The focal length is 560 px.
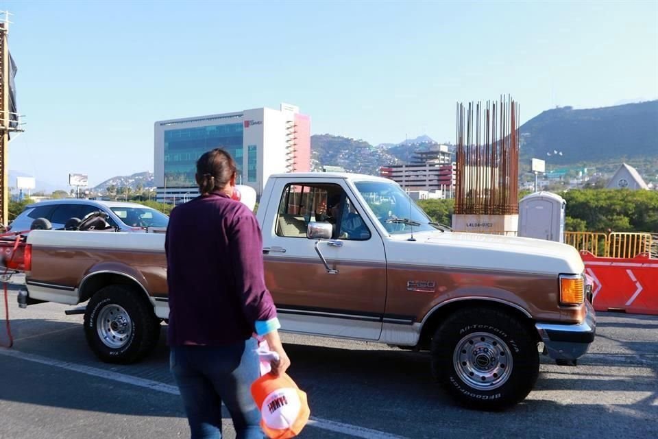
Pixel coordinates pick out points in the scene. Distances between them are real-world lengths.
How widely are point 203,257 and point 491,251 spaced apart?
296 centimetres

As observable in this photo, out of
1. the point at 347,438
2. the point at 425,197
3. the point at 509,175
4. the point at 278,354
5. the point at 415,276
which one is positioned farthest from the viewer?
the point at 425,197

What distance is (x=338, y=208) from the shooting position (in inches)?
213

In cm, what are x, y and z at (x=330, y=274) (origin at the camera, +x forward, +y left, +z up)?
(519, -1, -51)

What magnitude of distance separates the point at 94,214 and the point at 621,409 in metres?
6.99

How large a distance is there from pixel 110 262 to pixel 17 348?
1.89 meters

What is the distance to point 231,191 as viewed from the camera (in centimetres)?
274

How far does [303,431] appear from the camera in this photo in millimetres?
4336

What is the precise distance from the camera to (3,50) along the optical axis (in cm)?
4559

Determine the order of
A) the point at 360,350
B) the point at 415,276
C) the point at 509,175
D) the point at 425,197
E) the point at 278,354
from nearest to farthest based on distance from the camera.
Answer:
the point at 278,354, the point at 415,276, the point at 360,350, the point at 509,175, the point at 425,197

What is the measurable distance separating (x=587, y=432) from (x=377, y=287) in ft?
6.55

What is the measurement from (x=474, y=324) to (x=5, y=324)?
688cm

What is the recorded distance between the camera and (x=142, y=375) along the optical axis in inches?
222

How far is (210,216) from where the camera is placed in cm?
255

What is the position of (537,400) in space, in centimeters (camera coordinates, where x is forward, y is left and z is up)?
(508, -188, -162)

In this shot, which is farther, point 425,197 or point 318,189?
point 425,197

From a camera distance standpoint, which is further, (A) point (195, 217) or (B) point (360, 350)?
(B) point (360, 350)

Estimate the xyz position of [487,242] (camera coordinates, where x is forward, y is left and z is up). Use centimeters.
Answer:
(514, -144, -21)

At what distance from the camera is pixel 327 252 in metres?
5.22

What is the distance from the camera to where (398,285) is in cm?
499

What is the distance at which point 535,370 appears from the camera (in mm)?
4598

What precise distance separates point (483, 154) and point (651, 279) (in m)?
8.83
